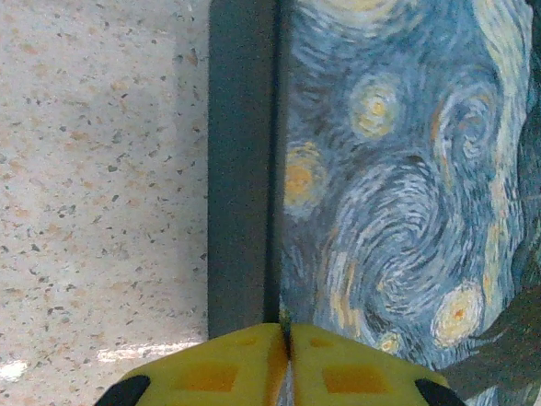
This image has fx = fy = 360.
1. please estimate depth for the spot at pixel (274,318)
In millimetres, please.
86 mm
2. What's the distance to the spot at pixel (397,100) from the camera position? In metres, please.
0.087 m
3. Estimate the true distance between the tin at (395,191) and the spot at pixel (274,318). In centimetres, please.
4.4 cm
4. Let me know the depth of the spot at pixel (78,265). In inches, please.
5.5 in
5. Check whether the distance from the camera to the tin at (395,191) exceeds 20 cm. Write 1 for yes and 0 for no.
0
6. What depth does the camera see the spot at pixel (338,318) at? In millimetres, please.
94 mm
